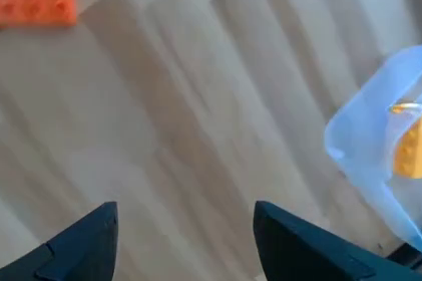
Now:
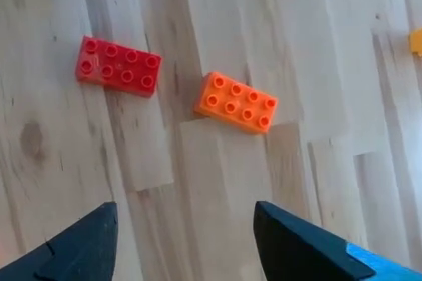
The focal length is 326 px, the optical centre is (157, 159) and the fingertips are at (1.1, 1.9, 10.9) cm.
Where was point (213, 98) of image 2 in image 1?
out of view
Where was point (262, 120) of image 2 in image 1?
[58, 8]
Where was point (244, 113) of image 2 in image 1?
[30, 8]
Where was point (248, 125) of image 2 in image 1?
[43, 22]
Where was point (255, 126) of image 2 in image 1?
[55, 19]
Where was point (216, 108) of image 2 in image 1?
out of view
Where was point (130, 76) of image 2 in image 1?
out of view
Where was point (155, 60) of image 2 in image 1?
out of view
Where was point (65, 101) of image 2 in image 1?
out of view
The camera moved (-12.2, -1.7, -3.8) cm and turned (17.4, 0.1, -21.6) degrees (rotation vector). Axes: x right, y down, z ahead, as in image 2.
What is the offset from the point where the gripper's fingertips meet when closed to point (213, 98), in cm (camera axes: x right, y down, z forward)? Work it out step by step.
Same point in image 1: out of view, so can't triangulate
Estimated depth ≈ 26.7 cm
Right of the camera = (x − centre x) × depth / focal length = (213 − 157) × 26.7 / 326 = 4.6 cm
Down from the camera = (y − centre y) × depth / focal length = (98 − 159) × 26.7 / 326 = -5.0 cm
From the fingertips = (right, down, depth) − fingertips = (4.6, -5.0, 26.7) − (1.1, 1.9, 10.9) = (3.5, -6.9, 15.8) cm
Is that point where the fingertips would close? no
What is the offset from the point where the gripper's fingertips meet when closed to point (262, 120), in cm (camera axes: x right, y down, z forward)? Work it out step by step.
Same point in image 1: (58, 8)
Lens distortion: small
Corrected for the turn = (58, 8) rotated by (-17.4, -0.1, 21.6) degrees = (106, 92)
Shift in x = 106 − 262 = -156 px
Pixels from centre = 106 − 157 = -51 px
Depth = (focal length × move right − pixels from centre × move ahead) / shift = (326 × (-12.2) − (-51) × (-3.8)) / (-156) = (-3977.2 − 193.8) / (-156) = -4171 / (-156) = 26.7 cm
Right of the camera = (x − centre x) × depth / focal length = (262 − 157) × 26.7 / 326 = 8.6 cm
Down from the camera = (y − centre y) × depth / focal length = (120 − 159) × 26.7 / 326 = -3.2 cm
From the fingertips = (right, down, depth) − fingertips = (8.6, -3.2, 26.7) − (1.1, 1.9, 10.9) = (7.5, -5.1, 15.8) cm
Is that point where the fingertips would close? no
